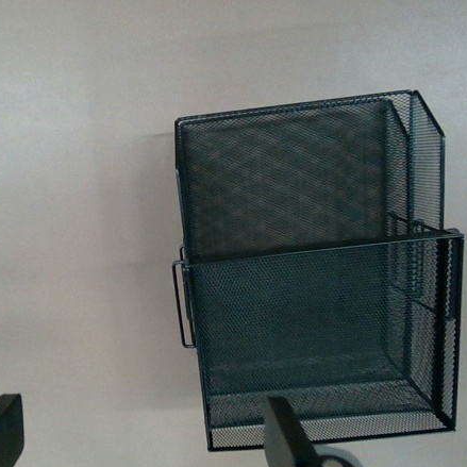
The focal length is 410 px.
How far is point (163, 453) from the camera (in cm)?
60.1
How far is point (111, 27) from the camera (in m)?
0.47
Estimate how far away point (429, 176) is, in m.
0.39
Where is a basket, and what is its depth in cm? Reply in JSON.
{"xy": [317, 268], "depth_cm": 52.1}
